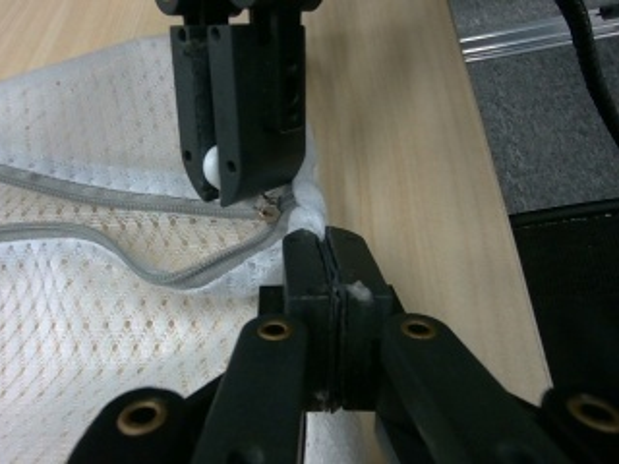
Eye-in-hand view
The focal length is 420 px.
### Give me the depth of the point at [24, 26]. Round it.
Depth: 0.24 meters.

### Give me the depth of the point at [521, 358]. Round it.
Depth: 0.10 meters.

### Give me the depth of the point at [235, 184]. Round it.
Depth: 0.10 meters.

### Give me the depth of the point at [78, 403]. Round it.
Depth: 0.12 meters.

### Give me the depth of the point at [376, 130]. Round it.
Depth: 0.15 meters.

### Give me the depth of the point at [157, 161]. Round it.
Depth: 0.15 meters.

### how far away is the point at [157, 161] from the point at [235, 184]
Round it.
Just about 0.07 meters.

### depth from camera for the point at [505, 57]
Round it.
The camera is 1.08 meters from the point at [505, 57].

